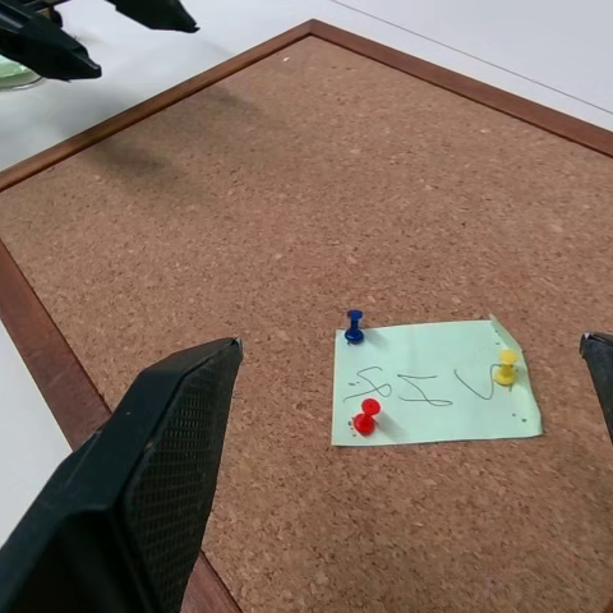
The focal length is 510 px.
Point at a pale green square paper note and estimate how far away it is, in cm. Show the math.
Location: (427, 373)
Endpoints: (334, 386), (528, 376)
Apparent span = √((528 − 334)² + (386 − 376)²) = 194 px
Actual span ≈ 7.2 cm
Depth = focal length × actual span / apparent span = 510 × 7.2 / 194 = 18.9 cm
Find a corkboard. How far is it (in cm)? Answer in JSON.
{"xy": [325, 184], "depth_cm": 26.8}
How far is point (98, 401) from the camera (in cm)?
20.0
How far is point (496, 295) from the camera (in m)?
0.211
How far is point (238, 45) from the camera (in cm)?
42.9
